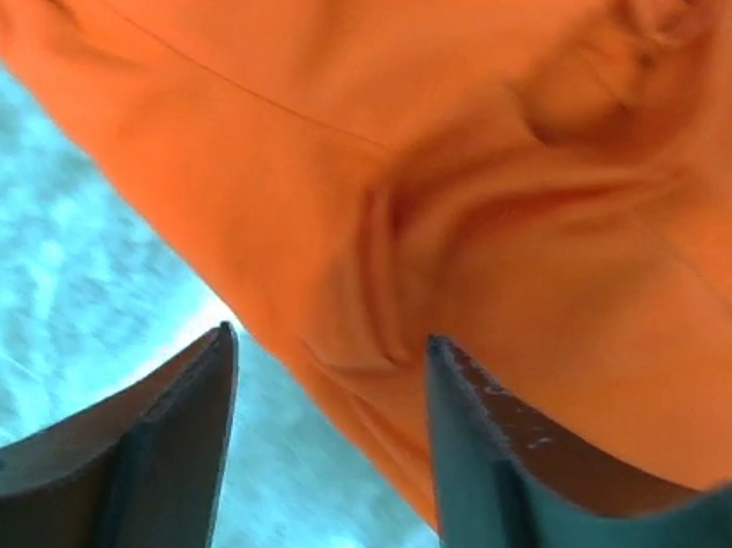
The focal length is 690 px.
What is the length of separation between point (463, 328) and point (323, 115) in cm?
7.8

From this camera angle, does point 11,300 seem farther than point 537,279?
Yes

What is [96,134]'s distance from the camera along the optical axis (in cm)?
21.5

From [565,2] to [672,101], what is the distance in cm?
4.3

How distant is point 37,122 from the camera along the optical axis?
0.747ft

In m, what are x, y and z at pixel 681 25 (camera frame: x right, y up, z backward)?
(0.090, 0.071, -0.196)

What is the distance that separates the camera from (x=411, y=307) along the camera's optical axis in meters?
0.21

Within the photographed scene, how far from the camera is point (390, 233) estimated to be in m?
0.21

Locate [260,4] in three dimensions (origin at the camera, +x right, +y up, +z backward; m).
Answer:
(-0.032, 0.082, -0.209)

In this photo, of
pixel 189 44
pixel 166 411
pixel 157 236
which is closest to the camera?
pixel 166 411

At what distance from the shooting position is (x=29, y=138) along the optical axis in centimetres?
22.8

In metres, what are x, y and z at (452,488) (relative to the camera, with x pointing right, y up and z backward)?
(0.014, -0.035, -0.111)

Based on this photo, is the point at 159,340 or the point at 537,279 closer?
the point at 537,279

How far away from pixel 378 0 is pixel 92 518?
7.15 inches

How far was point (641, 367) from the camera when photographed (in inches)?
8.35

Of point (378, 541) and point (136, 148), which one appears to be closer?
point (136, 148)

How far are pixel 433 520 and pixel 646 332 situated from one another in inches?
3.60

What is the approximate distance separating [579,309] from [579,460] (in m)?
0.14

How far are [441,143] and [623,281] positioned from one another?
69 mm

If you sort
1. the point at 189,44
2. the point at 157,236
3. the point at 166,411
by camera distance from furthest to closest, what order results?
the point at 157,236 > the point at 189,44 > the point at 166,411

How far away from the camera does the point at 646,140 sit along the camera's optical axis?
0.677 ft

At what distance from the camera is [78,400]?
23.3 centimetres

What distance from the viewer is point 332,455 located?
23.3 centimetres
